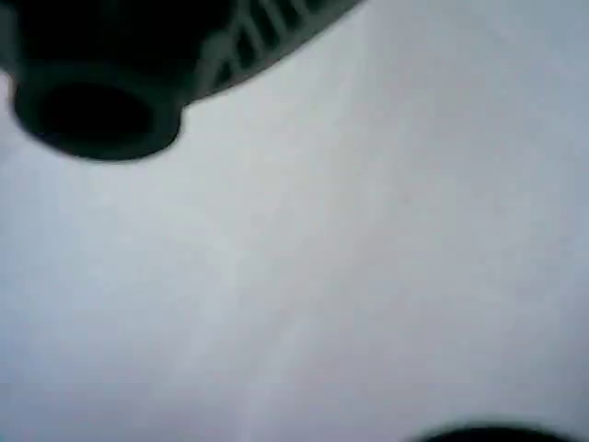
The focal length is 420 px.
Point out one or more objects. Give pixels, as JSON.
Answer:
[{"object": "black cylindrical sleeve", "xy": [92, 115]}]

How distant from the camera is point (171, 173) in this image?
20.7 cm

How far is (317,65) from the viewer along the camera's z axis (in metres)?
0.190

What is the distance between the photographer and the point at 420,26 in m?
0.185

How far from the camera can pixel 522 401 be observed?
24.5 cm

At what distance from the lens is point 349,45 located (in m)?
0.188
